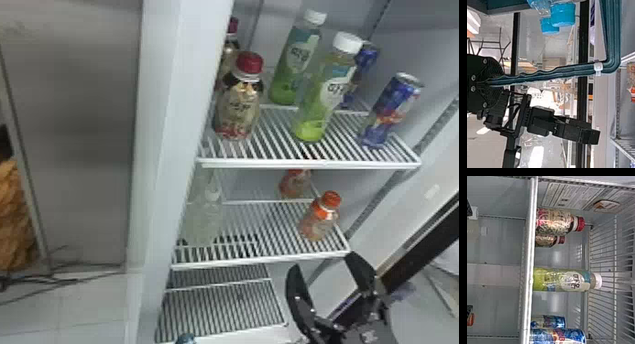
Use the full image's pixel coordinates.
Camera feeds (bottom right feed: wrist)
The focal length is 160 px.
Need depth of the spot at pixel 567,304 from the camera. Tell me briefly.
Estimated at 67.1 centimetres.

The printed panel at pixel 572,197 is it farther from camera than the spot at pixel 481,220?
no

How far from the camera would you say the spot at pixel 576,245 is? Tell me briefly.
The camera is 69.9 centimetres from the spot at pixel 576,245.

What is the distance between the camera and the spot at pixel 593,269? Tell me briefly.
The spot at pixel 593,269 sits about 65.9 centimetres away.

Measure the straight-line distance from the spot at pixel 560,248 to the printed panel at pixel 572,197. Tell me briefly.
That's roughly 27.0 centimetres.

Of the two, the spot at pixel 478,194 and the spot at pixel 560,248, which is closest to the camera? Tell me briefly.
The spot at pixel 478,194 is closest.

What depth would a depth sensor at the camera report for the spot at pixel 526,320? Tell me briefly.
Approximately 28.8 centimetres.

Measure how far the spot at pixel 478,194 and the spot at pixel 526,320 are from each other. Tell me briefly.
It comes to 37.7 centimetres.

